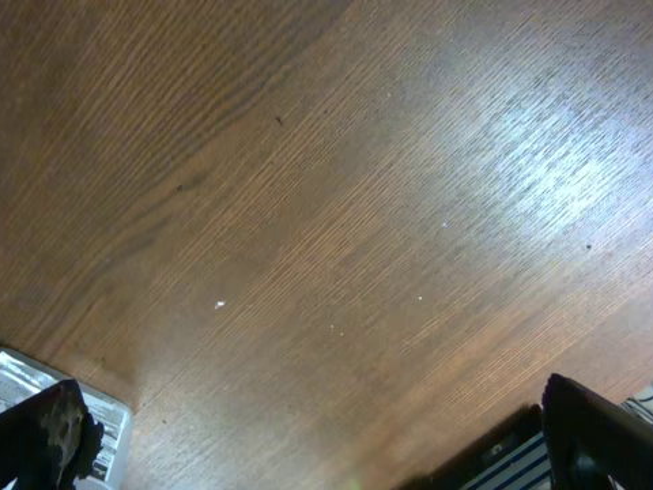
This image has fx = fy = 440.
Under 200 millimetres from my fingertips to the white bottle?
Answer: No.
